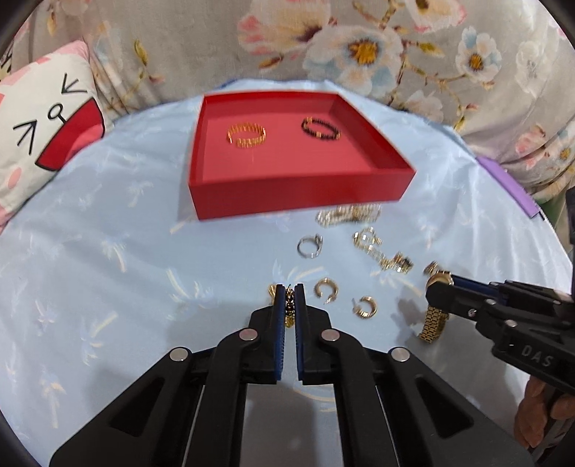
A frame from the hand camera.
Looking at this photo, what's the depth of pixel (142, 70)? Roughly 32.3 cm
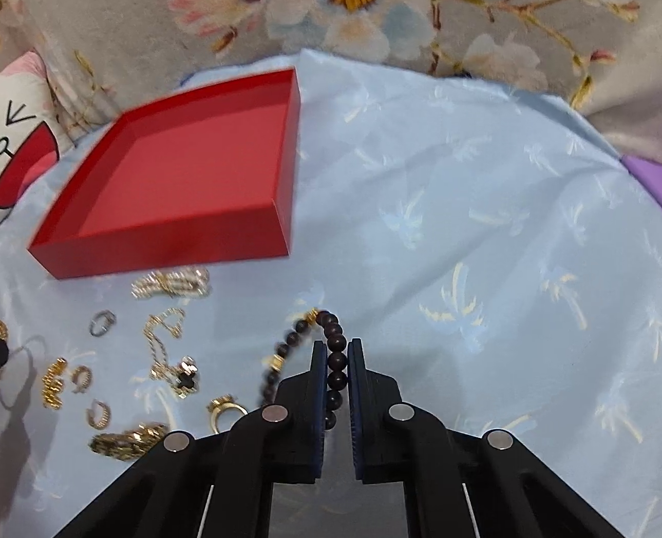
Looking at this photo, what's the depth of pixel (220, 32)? Roughly 34.3 cm
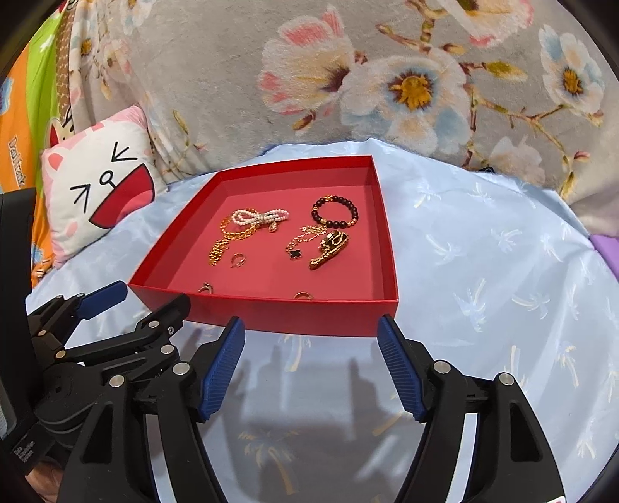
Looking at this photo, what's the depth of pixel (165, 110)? Roughly 40.4 cm
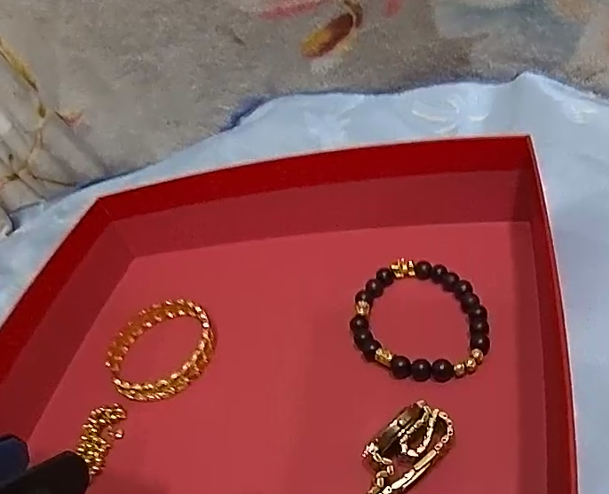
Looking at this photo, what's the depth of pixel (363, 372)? Roughly 21.3 cm
